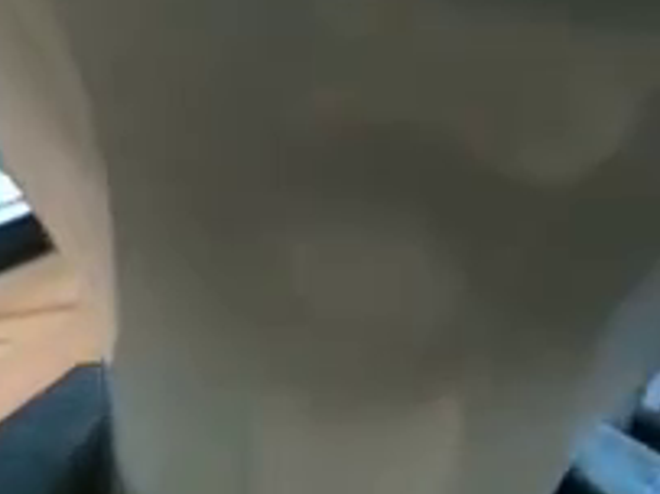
> Guess how far the bulb near (349, 27) is from the lens. In mm, please. Roughly is fine.
51 millimetres
> Compare the depth of pixel (427, 34) and pixel (131, 443). Which is farther?
pixel (131, 443)
> How far does the camera sit from pixel (313, 443) (mm)? Roughly is fine.
68 millimetres
> Say how far the bulb near (349, 27) is from pixel (294, 414). In mm, please. Roughly is fine.
27 millimetres
